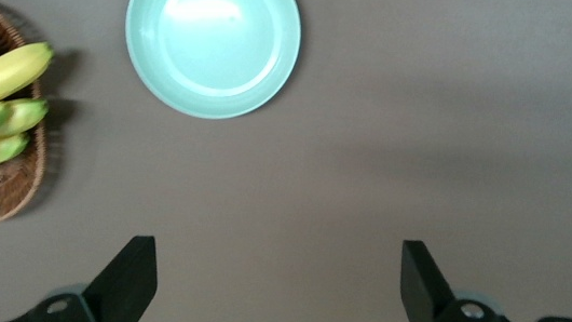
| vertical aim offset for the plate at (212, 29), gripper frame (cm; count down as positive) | -12.2 |
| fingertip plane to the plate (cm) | 34.2 |
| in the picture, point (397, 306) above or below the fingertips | below |
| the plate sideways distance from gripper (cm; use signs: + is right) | -10.1 |
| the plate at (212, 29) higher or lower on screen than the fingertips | higher |
